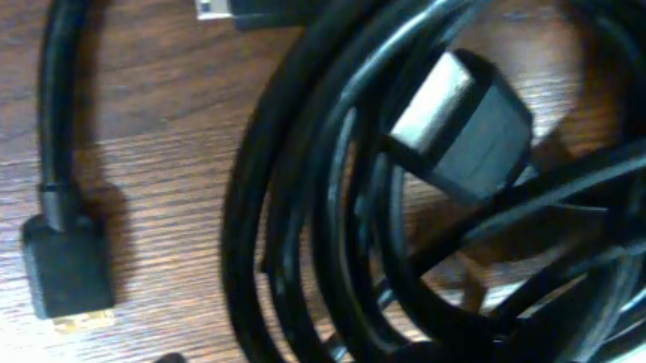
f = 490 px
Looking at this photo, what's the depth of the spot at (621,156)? It's roughly 7.9 cm from the lens.
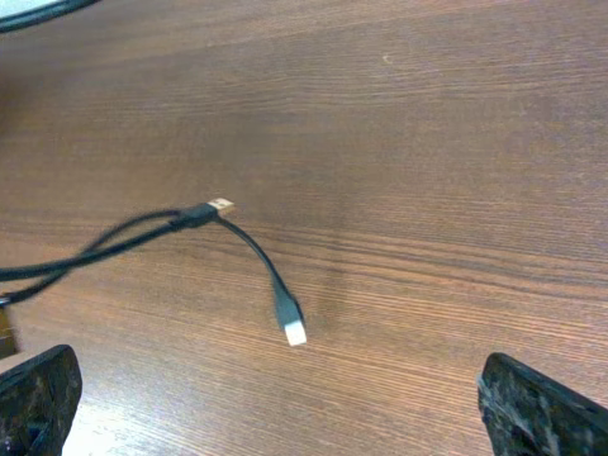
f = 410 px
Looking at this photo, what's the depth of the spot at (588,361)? It's roughly 27.9 cm from the lens.
